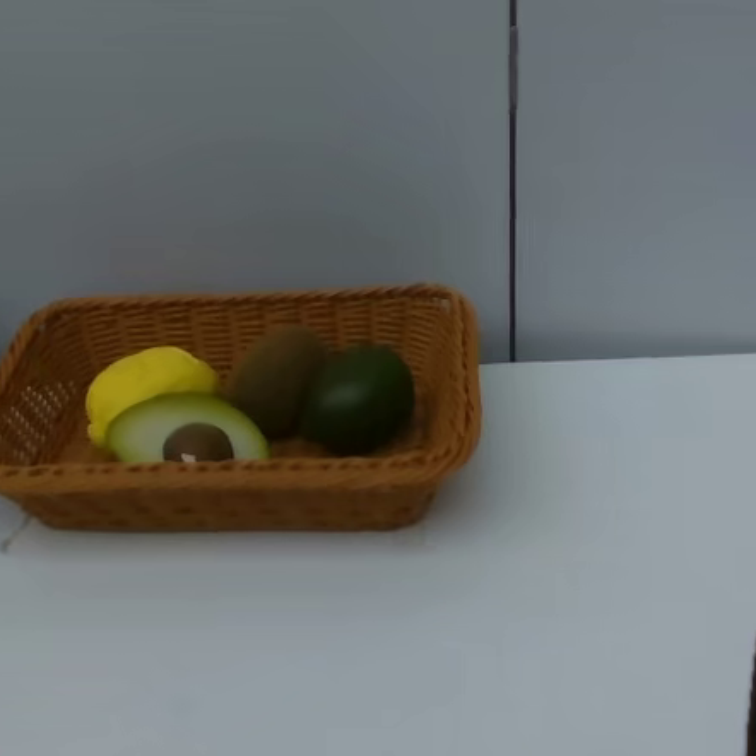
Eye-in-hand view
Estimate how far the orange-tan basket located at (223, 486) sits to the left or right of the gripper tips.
left 4.4cm
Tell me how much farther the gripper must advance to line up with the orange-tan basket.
roughly 37.3cm
